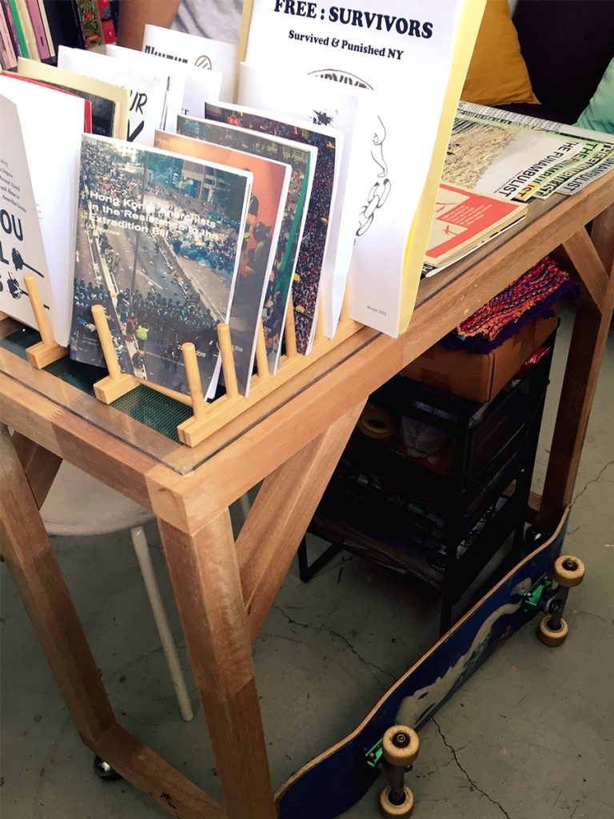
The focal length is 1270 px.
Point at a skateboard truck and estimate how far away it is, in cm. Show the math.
Location: (554, 598)
Endpoints: (542, 642), (567, 554)
Apparent size = √((567 - 542)² + (642 - 554)²) = 91 px
Actual size ≈ 17.2 cm
Depth = focal length × actual size / apparent size = 1270 × 17.2 / 91 = 240.0 cm
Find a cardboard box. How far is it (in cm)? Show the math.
Location: (480, 365)
Endpoints: (408, 377), (555, 329)
Apparent size = √((555 - 408)² + (377 - 329)²) = 155 px
Actual size ≈ 24.9 cm
Depth = focal length × actual size / apparent size = 1270 × 24.9 / 155 = 204.0 cm
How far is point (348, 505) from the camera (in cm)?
241.8
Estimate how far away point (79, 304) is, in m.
1.565
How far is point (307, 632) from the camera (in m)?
2.538
